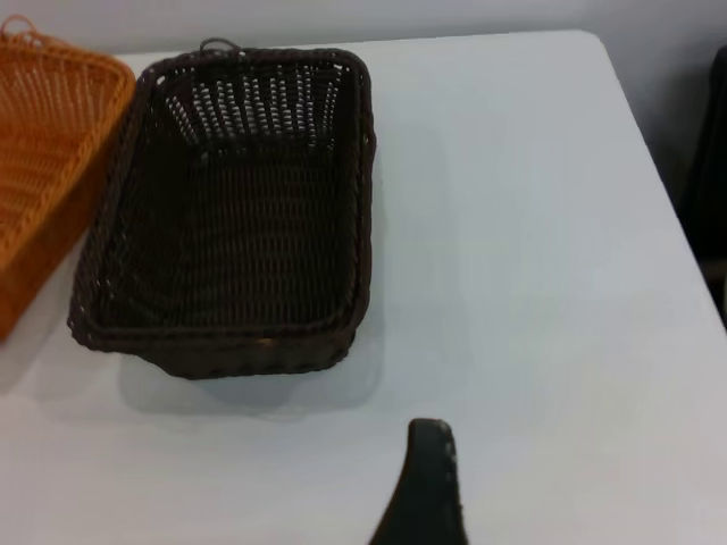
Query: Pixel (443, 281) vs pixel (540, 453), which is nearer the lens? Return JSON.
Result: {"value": "pixel (540, 453)"}
